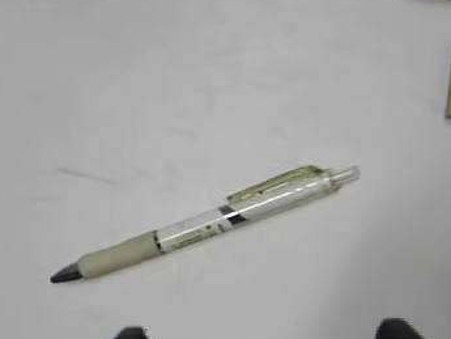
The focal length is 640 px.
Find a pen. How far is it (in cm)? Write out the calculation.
Pixel: (204, 224)
Edges: (51, 277), (355, 166)
Span in the image = √((355 - 51)² + (277 - 166)²) = 324 px
True span ≈ 14.3 cm
Distance from the camera = focal length · true span / span in the image = 640 · 14.3 / 324 = 28.2 cm
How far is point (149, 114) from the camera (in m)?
0.282
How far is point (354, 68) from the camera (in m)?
0.274
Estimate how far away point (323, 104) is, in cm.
27.6
